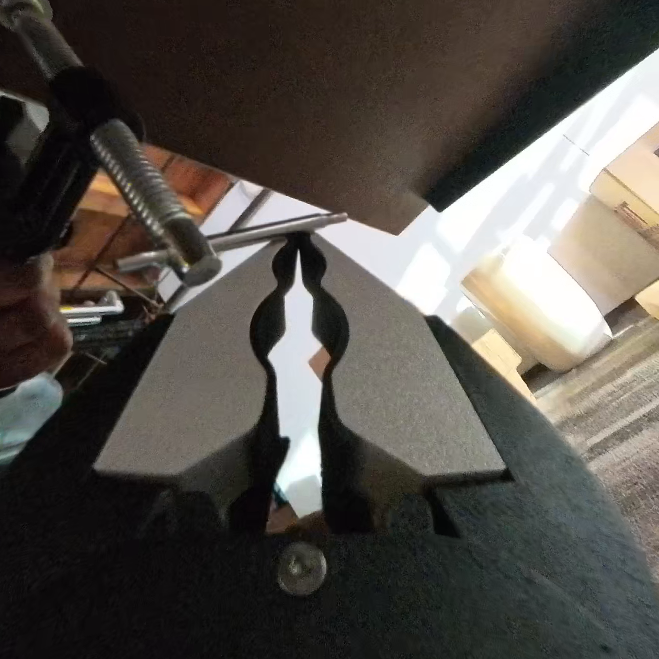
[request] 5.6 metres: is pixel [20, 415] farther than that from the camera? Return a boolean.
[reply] False
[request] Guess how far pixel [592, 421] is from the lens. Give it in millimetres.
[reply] Approximately 1676 millimetres.
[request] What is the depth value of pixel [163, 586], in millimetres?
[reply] Depth: 52 millimetres.
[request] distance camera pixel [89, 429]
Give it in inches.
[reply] I'd estimate 2.8 inches.
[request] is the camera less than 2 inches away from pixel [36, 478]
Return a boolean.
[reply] False
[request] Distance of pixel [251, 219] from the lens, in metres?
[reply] 4.125 metres.
